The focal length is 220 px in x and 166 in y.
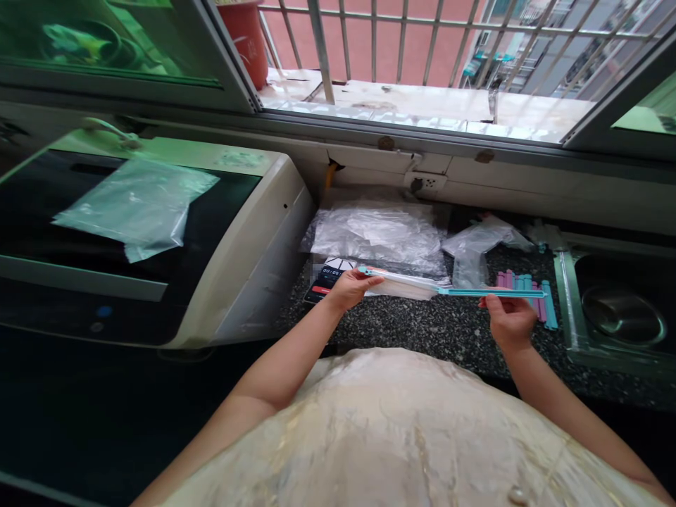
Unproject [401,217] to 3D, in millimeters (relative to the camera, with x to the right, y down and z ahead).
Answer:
(176, -134, 596)

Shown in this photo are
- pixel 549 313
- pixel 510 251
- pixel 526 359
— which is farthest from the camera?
pixel 510 251

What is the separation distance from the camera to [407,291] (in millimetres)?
371

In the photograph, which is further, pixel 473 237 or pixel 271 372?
pixel 473 237

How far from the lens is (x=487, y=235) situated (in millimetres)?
557

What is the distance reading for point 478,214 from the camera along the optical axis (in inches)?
24.64

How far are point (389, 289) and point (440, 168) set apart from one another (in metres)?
0.460

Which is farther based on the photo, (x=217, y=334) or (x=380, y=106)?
(x=380, y=106)

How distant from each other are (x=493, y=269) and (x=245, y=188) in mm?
657

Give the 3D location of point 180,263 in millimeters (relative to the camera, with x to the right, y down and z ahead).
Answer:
(-284, 24, 472)

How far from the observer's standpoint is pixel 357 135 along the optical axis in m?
0.549

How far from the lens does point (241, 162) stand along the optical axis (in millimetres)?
547

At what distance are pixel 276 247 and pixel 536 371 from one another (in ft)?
1.966

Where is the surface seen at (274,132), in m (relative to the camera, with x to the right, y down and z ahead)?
(-0.166, -0.434, 0.641)

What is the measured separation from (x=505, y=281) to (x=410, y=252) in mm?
259

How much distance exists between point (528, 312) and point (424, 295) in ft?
0.507

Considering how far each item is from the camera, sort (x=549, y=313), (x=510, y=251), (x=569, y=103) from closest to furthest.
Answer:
(x=549, y=313) → (x=510, y=251) → (x=569, y=103)

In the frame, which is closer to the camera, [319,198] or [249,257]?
[249,257]

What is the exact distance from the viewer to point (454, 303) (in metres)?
0.506

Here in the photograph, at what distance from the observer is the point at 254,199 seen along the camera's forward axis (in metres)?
0.489

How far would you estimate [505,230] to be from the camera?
1.787ft

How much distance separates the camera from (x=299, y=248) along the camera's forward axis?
63.5 cm

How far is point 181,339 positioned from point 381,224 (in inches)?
20.07
